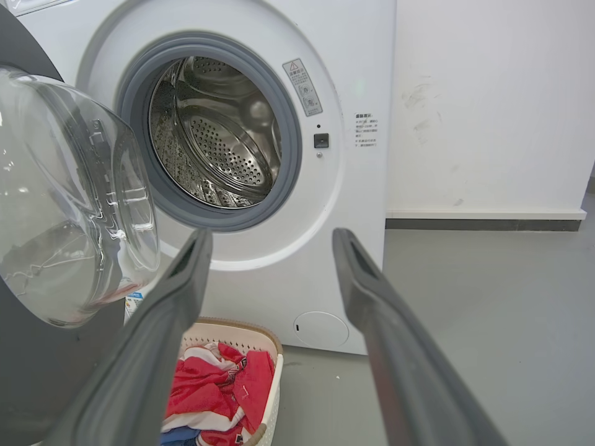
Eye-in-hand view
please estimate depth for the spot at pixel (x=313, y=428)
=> The spot at pixel (x=313, y=428) lies at roughly 56.2 cm from the camera.
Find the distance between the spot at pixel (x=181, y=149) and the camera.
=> The spot at pixel (x=181, y=149) has a depth from the camera of 87.3 cm.
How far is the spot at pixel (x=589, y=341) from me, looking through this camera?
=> From where the picture was taken, the spot at pixel (x=589, y=341) is about 68.8 cm away.
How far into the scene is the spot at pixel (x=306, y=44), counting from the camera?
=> The spot at pixel (x=306, y=44) lies at roughly 40.7 cm from the camera.
